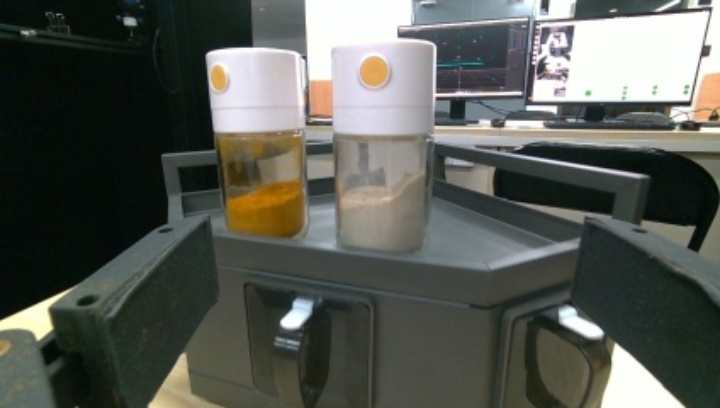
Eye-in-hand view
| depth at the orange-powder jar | 0.20 metres |
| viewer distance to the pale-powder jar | 0.19 metres |
